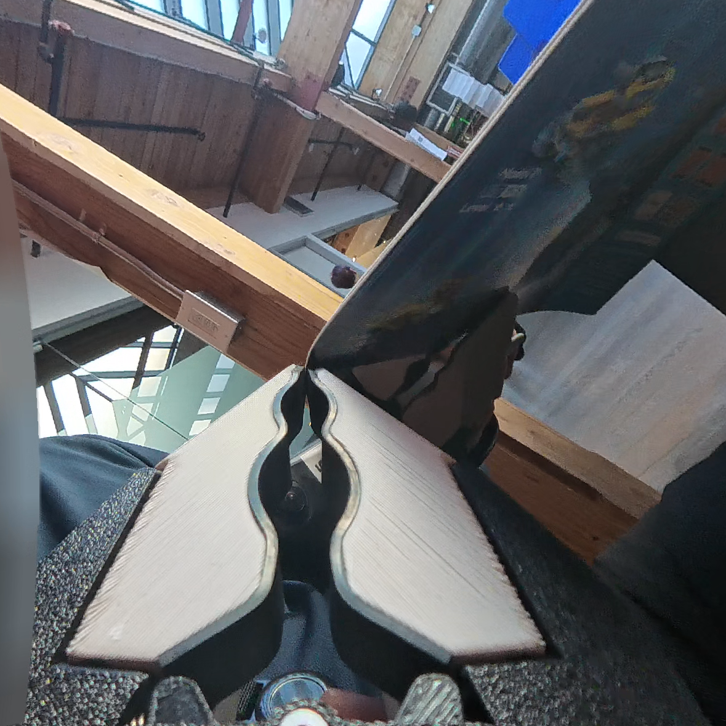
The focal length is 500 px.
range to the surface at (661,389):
171.0 centimeters
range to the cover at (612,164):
15.3 centimeters
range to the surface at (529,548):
8.0 centimeters
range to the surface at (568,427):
216.1 centimeters
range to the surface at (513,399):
317.8 centimeters
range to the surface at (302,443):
116.3 centimeters
